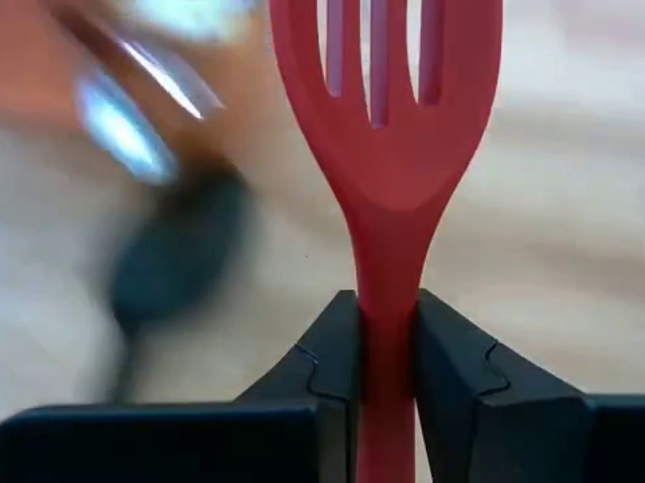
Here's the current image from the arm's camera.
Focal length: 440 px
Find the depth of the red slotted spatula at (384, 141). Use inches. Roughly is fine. 4in from the camera.
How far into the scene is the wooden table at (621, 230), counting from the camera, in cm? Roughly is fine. It's 22cm away.
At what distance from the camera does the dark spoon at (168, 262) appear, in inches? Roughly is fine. Looks like 8in.
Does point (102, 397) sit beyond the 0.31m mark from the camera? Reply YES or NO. NO
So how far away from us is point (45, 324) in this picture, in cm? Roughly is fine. Close to 24cm.
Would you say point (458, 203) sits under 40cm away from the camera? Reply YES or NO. YES
